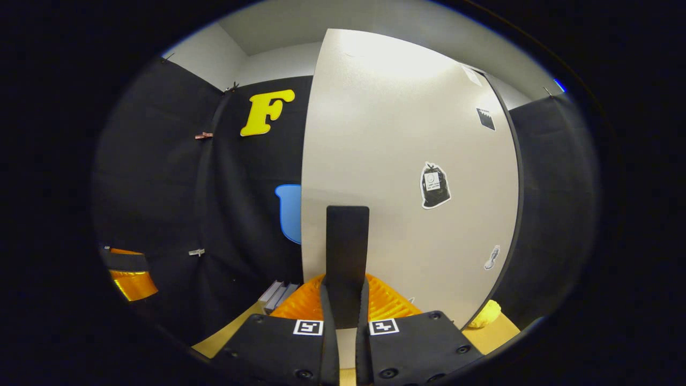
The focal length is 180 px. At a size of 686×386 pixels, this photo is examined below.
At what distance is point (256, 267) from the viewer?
66.3 centimetres

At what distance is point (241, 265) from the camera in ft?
2.165

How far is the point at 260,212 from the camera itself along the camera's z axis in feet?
2.168

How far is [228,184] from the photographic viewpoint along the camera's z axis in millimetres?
646

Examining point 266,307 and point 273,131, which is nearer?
point 266,307

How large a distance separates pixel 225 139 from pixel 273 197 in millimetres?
446

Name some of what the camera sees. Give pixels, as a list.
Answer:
- dark handle [348,246]

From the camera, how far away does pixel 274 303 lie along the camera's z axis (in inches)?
14.72

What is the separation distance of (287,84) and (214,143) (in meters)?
0.525

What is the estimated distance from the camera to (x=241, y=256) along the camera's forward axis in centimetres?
66.2

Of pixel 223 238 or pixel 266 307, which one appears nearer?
pixel 266 307

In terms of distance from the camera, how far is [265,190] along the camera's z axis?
0.666m

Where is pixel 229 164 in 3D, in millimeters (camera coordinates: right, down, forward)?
(-537, -170, 656)

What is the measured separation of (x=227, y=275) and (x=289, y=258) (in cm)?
41.0

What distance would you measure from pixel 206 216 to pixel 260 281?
17.78 inches

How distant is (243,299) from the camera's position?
659 mm

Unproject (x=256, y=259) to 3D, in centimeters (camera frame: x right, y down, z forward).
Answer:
(-39.6, 32.3, 65.8)

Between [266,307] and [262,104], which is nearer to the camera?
[266,307]
